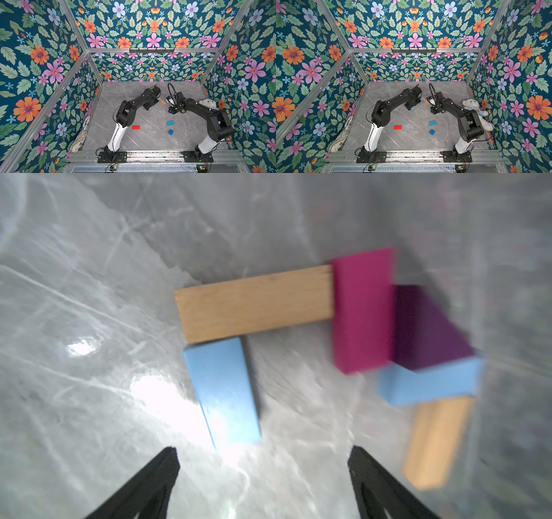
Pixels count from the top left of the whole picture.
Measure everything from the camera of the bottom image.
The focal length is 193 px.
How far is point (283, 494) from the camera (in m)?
0.15
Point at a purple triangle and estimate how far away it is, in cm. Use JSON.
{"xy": [427, 328], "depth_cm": 9.8}
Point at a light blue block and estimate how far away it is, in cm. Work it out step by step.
Pixel: (222, 395)
Edge pixels: (212, 341), (237, 447)
Size in the image = √((237 − 212)² + (447 − 341)²) = 109 px
Actual size ≈ 6.2 cm
Depth = focal length × actual size ÷ size in the image = 193 × 6.2 ÷ 109 = 11.0 cm
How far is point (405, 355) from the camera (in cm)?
10.4
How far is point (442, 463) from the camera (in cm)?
14.8
